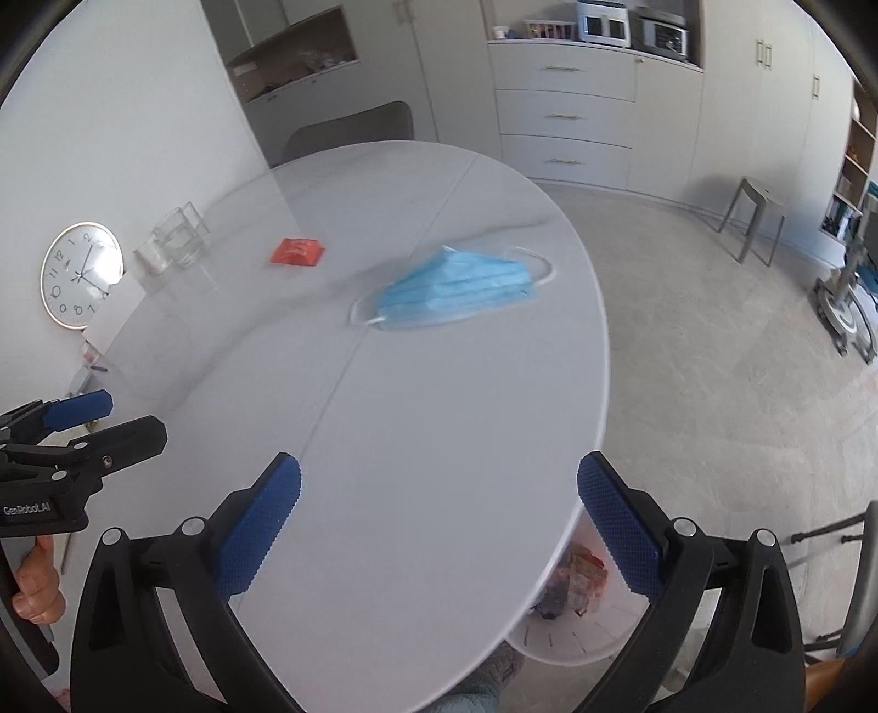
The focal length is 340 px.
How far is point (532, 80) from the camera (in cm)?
131.8
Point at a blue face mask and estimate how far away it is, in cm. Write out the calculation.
Pixel: (455, 286)
Opposite edges: (439, 252), (460, 319)
Span in the image = √((460 - 439)² + (319 - 252)²) = 70 px
Real span ≈ 7.0 cm
Depth = focal length × real span / span in the image = 340 × 7.0 / 70 = 34.0 cm
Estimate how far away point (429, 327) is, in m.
0.344
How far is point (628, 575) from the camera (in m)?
0.065
